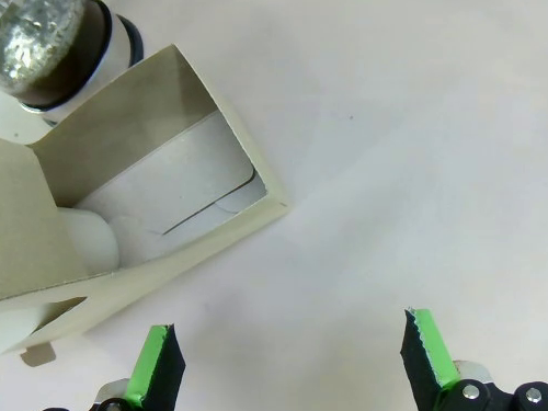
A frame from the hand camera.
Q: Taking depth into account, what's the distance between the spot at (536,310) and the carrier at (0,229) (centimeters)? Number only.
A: 29.1
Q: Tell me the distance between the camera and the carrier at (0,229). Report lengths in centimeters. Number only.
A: 12.2
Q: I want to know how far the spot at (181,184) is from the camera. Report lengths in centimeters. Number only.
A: 25.8
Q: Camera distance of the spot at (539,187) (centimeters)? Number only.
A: 22.0
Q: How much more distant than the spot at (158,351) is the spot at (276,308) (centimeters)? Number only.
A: 12.0
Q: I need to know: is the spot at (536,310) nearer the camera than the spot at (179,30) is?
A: yes
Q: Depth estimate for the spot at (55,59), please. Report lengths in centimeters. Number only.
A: 20.0
